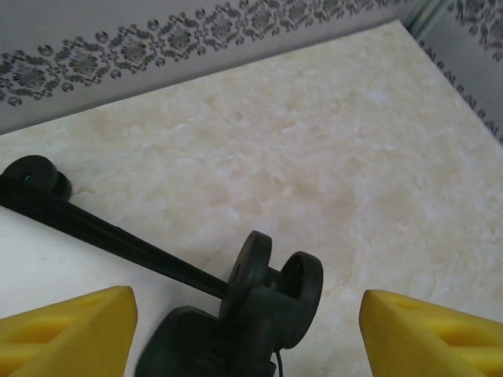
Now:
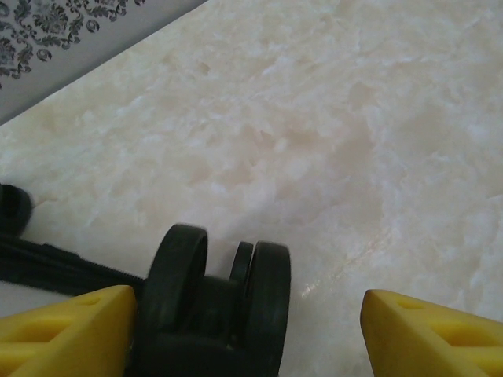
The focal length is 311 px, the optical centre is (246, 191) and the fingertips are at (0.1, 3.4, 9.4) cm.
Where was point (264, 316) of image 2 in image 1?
[309, 295]
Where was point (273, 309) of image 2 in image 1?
[313, 290]
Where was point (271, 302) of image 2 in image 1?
[313, 284]
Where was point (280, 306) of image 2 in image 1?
[317, 291]
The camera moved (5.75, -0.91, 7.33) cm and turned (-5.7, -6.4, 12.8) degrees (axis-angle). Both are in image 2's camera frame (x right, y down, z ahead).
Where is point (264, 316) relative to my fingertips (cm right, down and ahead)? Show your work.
Match in image 1: (309, 295)
Lens distortion: small
Corrected for the turn = (309, 295) rotated by (5.7, 6.4, -12.8) degrees = (362, 244)
Shift in x = 362 - 264 = 98 px
Pixels from centre = 362 - 246 = 116 px
Depth = (focal length * move right - pixels from centre * move ahead) / shift = (311 * 5.75 - 116 * 7.33) / 98 = (1788.25 - 850.28) / 98 = 937.97 / 98 = 9.6 cm
Right of the camera = (x - centre x) * depth / focal length = (264 - 246) * 9.6 / 311 = 0.6 cm
Down from the camera = (y - centre y) * depth / focal length = (316 - 191) * 9.6 / 311 = 3.9 cm
Offset = (right, down, depth) - fingertips = (0.6, 3.9, 9.6) - (0.1, 3.4, 9.4) = (0.5, 0.5, 0.2) cm
Between the fingers? yes
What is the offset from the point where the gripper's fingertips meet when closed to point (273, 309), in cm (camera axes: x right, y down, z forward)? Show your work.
Match in image 1: (313, 290)
Lens distortion: small
Corrected for the turn = (313, 290) rotated by (5.7, 6.4, -12.8) degrees = (365, 239)
Shift in x = 365 - 273 = 92 px
Pixels from centre = 365 - 246 = 119 px
Depth = (focal length * move right - pixels from centre * move ahead) / shift = (311 * 5.75 - 119 * 7.33) / 92 = (1788.25 - 872.27) / 92 = 915.98 / 92 = 10.0 cm
Right of the camera = (x - centre x) * depth / focal length = (273 - 246) * 10.0 / 311 = 0.9 cm
Down from the camera = (y - centre y) * depth / focal length = (309 - 191) * 10.0 / 311 = 3.8 cm
Offset = (right, down, depth) - fingertips = (0.9, 3.8, 10.0) - (0.1, 3.4, 9.4) = (0.8, 0.4, 0.6) cm
Between the fingers? yes
